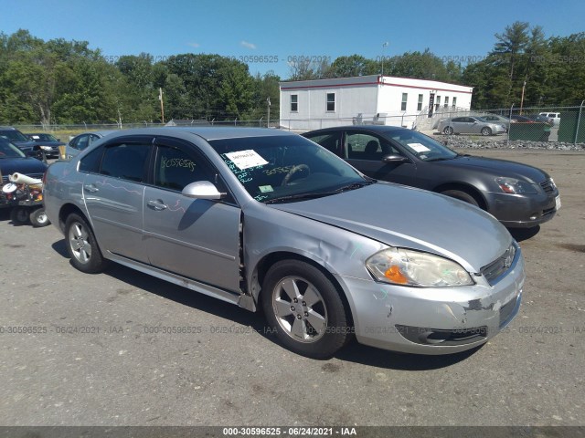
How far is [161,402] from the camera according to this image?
2.70 m

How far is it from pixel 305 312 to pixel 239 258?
27.4 inches

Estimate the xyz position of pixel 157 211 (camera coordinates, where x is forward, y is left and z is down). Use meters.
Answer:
(3.87, 1.23, -0.07)

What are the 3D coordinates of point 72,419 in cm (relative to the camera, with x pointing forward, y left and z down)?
(257, 133, 121)

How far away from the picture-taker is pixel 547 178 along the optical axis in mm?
5973

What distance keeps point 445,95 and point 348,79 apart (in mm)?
11626

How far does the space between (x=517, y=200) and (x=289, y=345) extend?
3.83 metres

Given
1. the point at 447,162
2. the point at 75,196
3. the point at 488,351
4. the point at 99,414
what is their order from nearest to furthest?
the point at 99,414, the point at 488,351, the point at 75,196, the point at 447,162

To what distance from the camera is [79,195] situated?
4.74 m

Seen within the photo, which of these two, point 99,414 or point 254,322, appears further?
point 254,322

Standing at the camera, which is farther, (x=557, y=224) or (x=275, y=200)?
(x=557, y=224)

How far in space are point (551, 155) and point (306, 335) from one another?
721 inches

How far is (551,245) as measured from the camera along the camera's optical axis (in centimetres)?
572

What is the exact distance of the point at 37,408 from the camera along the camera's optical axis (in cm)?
267

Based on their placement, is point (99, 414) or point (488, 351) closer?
point (99, 414)

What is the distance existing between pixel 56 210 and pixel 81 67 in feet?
195

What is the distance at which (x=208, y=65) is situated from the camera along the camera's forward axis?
74500 mm

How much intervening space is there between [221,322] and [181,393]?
1.02m

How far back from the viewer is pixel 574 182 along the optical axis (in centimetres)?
1055

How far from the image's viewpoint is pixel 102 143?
4.77 meters

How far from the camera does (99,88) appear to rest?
56969 mm

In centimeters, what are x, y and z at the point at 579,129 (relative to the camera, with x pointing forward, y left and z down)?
(2062, -1389, -436)

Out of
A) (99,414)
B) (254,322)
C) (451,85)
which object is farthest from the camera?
(451,85)
